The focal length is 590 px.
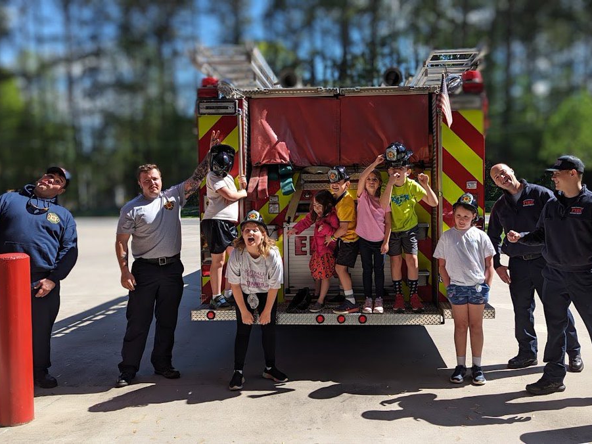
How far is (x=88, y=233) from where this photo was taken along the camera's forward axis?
2176 centimetres

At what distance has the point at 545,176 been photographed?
5857mm

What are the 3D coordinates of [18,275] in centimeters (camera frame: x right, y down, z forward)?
(-210, 41, 461)

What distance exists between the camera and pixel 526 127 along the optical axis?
113ft

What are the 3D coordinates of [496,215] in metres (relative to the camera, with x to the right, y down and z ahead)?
(1.93, -0.07, 5.57)

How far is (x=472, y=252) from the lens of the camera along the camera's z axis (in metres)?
5.02

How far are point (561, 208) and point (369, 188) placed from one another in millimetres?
1740

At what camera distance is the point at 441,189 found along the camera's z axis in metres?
5.63

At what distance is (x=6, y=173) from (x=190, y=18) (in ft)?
51.7

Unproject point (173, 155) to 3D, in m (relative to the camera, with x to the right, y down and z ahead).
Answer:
(-7.61, -4.15, 37.22)

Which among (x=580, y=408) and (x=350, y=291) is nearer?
(x=580, y=408)

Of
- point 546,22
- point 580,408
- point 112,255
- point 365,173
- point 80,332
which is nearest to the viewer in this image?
point 580,408

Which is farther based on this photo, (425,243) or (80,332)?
(80,332)

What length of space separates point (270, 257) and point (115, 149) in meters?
34.3

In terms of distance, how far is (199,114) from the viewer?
19.5 feet

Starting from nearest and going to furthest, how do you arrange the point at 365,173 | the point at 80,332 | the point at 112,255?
the point at 365,173, the point at 80,332, the point at 112,255

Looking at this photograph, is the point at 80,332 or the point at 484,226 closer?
the point at 484,226

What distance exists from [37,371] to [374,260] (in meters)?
3.26

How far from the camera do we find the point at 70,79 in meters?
37.3

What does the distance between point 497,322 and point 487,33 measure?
31.6 m

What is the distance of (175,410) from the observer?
15.9 ft

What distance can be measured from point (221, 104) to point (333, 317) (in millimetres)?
2376

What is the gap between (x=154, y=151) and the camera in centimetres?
3714
